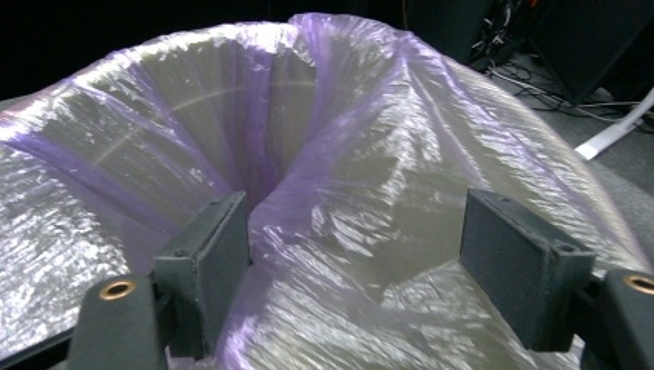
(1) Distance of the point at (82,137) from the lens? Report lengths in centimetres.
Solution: Approximately 12.8 centimetres.
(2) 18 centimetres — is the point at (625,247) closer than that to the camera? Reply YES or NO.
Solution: YES.
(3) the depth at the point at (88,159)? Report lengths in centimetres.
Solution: I'd estimate 13.1 centimetres.
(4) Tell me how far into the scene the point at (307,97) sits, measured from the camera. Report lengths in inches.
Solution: Its depth is about 7.2 inches.
